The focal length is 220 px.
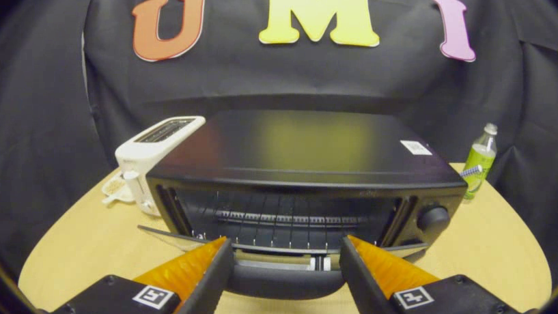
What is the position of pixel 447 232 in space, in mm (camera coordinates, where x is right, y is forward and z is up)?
(318, 301, -167)

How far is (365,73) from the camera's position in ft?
1.87

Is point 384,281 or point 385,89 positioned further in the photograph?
point 385,89

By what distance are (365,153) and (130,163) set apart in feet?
1.16

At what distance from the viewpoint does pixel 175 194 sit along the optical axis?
8.52 inches

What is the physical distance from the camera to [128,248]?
0.29m

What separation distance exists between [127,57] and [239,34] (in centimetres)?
43.3

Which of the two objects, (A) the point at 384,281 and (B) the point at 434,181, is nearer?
(A) the point at 384,281

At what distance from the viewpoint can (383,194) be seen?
0.17 metres

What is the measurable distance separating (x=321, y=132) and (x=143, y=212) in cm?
40.6

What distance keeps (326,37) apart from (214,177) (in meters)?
0.58

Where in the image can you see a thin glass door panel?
(272, 259)

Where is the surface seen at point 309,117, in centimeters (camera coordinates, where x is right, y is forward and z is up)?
(4.8, 34.4, 7.2)

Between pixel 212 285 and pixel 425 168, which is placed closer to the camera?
pixel 212 285

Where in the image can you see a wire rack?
(283,220)

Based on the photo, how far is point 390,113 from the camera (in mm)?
613

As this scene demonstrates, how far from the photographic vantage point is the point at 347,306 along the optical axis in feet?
0.66

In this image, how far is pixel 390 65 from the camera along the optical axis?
1.806ft

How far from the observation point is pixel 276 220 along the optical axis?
0.33 m
